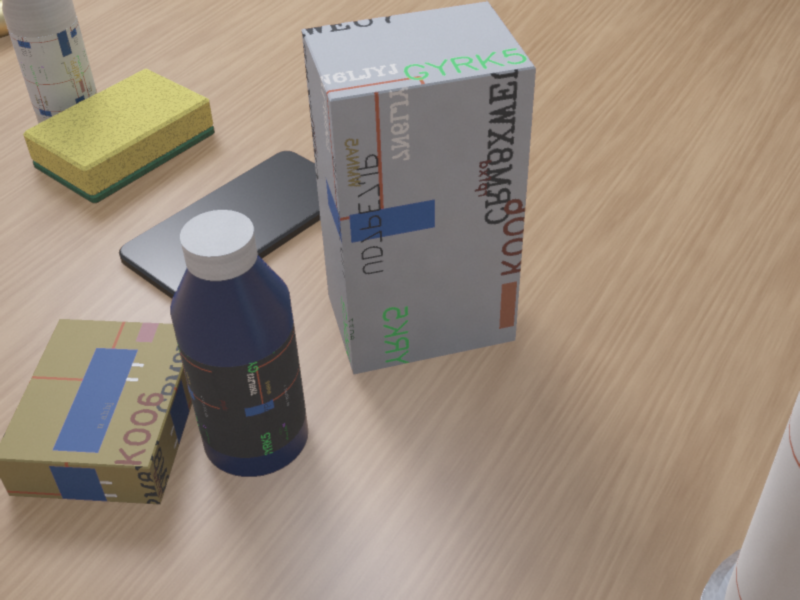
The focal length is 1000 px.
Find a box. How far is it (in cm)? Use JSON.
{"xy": [421, 179], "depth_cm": 45.0}
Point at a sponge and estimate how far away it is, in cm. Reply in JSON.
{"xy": [119, 134], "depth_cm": 64.6}
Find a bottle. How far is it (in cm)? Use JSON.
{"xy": [238, 348], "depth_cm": 41.9}
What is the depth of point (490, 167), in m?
0.46
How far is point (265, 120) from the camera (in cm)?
70.6
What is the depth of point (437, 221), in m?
0.47
